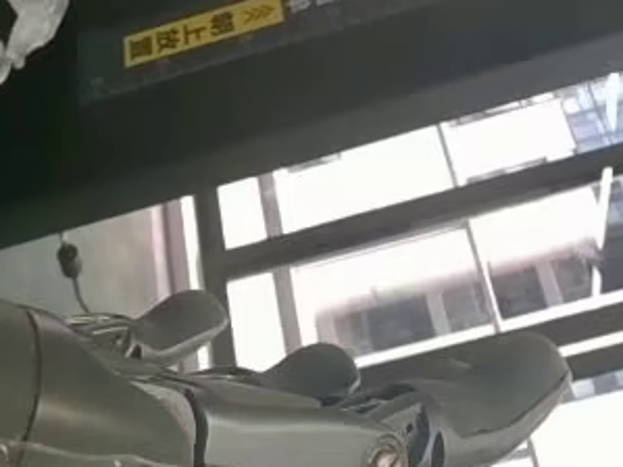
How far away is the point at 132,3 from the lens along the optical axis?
0.49 metres

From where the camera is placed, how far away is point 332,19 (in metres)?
0.45

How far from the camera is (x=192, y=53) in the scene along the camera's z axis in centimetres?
46.6

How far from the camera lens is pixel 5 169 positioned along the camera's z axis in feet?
1.54

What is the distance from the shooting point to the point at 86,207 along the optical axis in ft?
1.51

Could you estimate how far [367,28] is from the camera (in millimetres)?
446

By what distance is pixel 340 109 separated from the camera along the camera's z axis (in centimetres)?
43.5

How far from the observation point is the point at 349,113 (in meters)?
0.43

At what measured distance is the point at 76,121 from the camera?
46.9 centimetres
